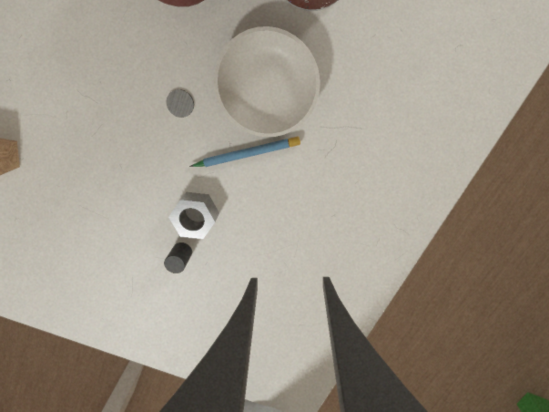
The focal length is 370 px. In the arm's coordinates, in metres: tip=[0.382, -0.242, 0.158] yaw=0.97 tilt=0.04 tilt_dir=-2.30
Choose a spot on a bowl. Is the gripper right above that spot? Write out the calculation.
Bowl: pixel (267, 81)
Where the gripper would land: (299, 130)
Error right in the picture ≈ -0.027 m
Error up in the picture ≈ 0.043 m
Picture right, in the arm's axes = (cos(yaw), sin(yaw)) = (cos(0.97), sin(0.97)) = (0.565, 0.825)
Picture up, in the arm's axes = (-sin(yaw), cos(yaw)) = (-0.825, 0.565)
Move = error right · picture right + error up · picture up = -0.027 · (0.565, 0.825) + 0.043 · (-0.825, 0.565) = (-0.051, 0.002) m
Goal = tip + move = (0.382, -0.242) + (-0.051, 0.002) = (0.331, -0.240) m
Length of the move = √((-0.051)² + 0.002²) = 0.051 m
Lined up (within 0.02 m)? 0.051 ≥ 0.02, so no
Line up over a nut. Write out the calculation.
Nut: pixel (189, 224)
Where the gripper would land: (299, 130)
Error right in the picture ≈ -0.108 m
Error up in the picture ≈ -0.091 m
Picture right, in the arm's axes = (cos(yaw), sin(yaw)) = (cos(0.97), sin(0.97)) = (0.565, 0.825)
Picture up, in the arm's axes = (-sin(yaw), cos(yaw)) = (-0.825, 0.565)
Move = error right · picture right + error up · picture up = -0.108 · (0.565, 0.825) + (-0.091) · (-0.825, 0.565) = (0.014, -0.141) m
Goal = tip + move = (0.382, -0.242) + (0.014, -0.141) = (0.396, -0.383) m
Length of the move = √(0.014² + (-0.141)²) = 0.142 m
Lined up to begin with (within 0.02 m)? 0.142 ≥ 0.02, so no
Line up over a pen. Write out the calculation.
Pen: pixel (249, 152)
Where the gripper would land: (299, 130)
Error right in the picture ≈ -0.046 m
Error up in the picture ≈ -0.018 m
Picture right, in the arm's axes = (cos(yaw), sin(yaw)) = (cos(0.97), sin(0.97)) = (0.565, 0.825)
Picture up, in the arm's axes = (-sin(yaw), cos(yaw)) = (-0.825, 0.565)
Move = error right · picture right + error up · picture up = -0.046 · (0.565, 0.825) + (-0.018) · (-0.825, 0.565) = (-0.011, -0.048) m
Goal = tip + move = (0.382, -0.242) + (-0.011, -0.048) = (0.371, -0.290) m
Length of the move = √((-0.011)² + (-0.048)²) = 0.049 m
Lined up to begin with (within 0.02 m)? 0.049 ≥ 0.02, so no
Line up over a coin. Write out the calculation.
Coin: pixel (179, 103)
Where the gripper would land: (299, 130)
Error right in the picture ≈ -0.106 m
Error up in the picture ≈ 0.026 m
Picture right, in the arm's axes = (cos(yaw), sin(yaw)) = (cos(0.97), sin(0.97)) = (0.565, 0.825)
Picture up, in the arm's axes = (-sin(yaw), cos(yaw)) = (-0.825, 0.565)
Move = error right · picture right + error up · picture up = -0.106 · (0.565, 0.825) + 0.026 · (-0.825, 0.565) = (-0.081, -0.073) m
Goal = tip + move = (0.382, -0.242) + (-0.081, -0.073) = (0.301, -0.315) m
Length of the move = √((-0.081)² + (-0.073)²) = 0.109 m
Lined up to begin with (within 0.02 m)? 0.109 ≥ 0.02, so no
